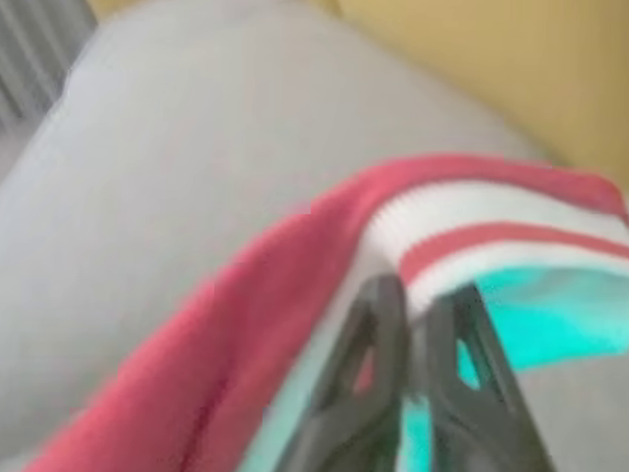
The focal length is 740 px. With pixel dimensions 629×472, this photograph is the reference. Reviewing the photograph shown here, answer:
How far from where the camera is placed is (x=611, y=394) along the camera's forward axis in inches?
9.96

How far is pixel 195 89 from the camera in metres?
0.96

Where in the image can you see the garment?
(498, 216)

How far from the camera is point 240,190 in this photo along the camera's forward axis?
2.012ft

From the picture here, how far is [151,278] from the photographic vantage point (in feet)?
1.81

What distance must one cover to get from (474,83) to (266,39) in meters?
0.47

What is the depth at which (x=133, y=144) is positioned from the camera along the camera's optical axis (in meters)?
0.83

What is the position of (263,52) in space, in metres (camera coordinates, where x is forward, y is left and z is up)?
(1.053, 0.069, 0.258)

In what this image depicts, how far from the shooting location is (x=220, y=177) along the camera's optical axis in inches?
25.80

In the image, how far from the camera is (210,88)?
3.122ft

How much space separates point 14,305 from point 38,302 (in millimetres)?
25

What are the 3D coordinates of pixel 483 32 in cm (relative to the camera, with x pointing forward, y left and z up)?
(66.9, -15.6, 18.8)

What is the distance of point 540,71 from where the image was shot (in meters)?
0.57
